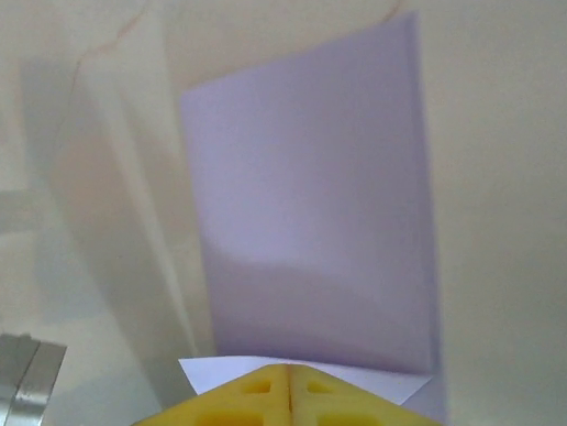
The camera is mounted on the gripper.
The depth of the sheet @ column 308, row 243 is 14.7 cm.
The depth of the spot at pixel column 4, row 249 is 36.8 cm.
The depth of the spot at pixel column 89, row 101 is 23.7 cm.
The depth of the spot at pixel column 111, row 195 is 23.3 cm.
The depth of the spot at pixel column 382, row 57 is 12.2 cm.
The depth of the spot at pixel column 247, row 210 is 16.5 cm.
